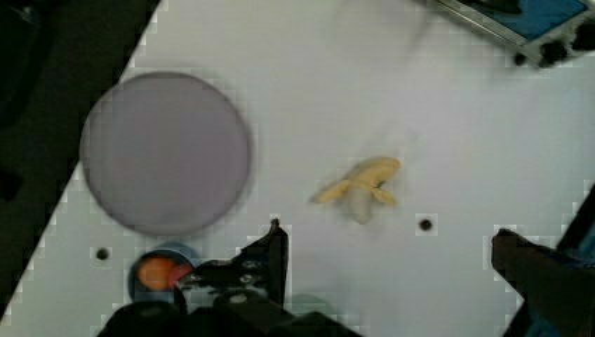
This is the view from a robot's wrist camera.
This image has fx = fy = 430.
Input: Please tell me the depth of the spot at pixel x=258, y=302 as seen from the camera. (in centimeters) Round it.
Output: 10 cm
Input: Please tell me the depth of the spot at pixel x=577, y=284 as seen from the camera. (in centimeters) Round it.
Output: 12 cm
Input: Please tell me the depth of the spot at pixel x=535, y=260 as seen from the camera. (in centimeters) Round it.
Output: 14 cm
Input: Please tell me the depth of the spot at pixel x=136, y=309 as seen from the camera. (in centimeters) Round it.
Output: 10 cm
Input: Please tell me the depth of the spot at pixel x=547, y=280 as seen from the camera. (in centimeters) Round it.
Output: 13 cm
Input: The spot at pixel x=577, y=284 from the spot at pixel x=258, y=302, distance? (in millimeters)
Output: 88 mm
